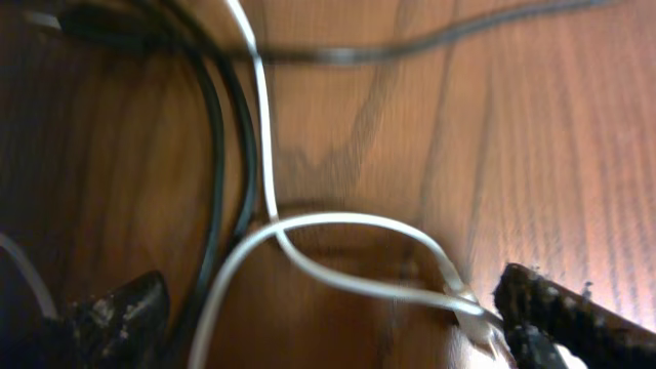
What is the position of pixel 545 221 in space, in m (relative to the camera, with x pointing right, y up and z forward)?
(0.078, -0.014, 0.117)

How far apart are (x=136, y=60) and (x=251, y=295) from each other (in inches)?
4.16

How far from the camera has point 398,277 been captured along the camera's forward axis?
115mm

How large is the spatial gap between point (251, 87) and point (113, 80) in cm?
5.7

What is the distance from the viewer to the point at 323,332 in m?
0.112

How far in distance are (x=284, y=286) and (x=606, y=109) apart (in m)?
0.138

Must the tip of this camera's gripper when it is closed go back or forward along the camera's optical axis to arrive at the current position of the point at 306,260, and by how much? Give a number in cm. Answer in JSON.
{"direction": "forward", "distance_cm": 2.1}

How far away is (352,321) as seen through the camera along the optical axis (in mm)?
113

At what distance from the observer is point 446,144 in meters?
0.124

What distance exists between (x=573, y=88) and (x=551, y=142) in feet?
0.082

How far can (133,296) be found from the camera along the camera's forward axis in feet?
0.263

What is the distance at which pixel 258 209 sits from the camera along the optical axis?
0.122 metres

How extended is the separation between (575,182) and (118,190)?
0.556 feet

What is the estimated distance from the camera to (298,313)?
0.114 meters

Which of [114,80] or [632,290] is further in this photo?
[114,80]

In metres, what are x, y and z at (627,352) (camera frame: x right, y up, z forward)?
(0.051, -0.029, 0.056)

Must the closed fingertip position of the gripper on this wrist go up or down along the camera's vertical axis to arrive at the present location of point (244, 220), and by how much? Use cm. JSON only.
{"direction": "up", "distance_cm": 2.1}

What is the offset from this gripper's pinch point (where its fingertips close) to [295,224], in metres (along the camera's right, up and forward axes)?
(-0.010, 0.020, 0.024)

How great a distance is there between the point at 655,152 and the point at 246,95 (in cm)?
15.5

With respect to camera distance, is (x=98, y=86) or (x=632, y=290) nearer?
(x=632, y=290)

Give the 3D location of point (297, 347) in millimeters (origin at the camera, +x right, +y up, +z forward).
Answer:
(-9, -56, 112)

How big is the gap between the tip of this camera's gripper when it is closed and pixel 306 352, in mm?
28

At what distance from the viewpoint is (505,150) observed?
0.123 metres

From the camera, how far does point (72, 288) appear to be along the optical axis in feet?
0.386
